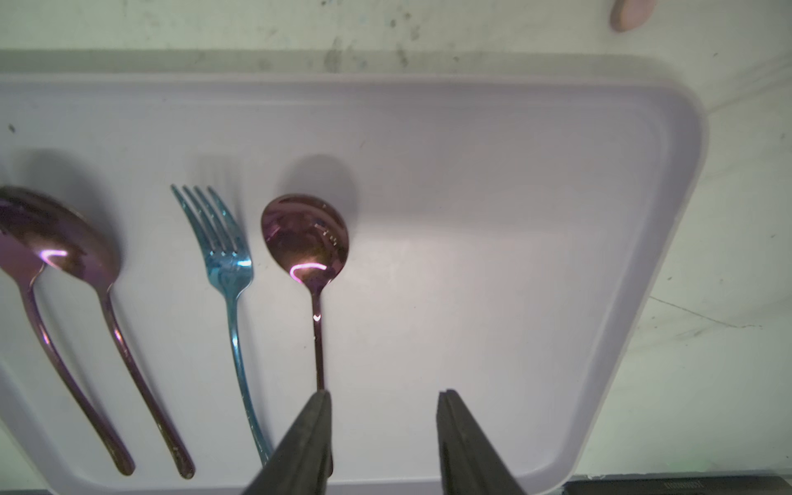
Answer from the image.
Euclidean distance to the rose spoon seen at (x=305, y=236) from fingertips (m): 0.077
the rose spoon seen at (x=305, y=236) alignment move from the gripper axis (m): left by 0.041, up by 0.034
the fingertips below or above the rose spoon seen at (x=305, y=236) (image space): below
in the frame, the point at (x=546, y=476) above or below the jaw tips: below
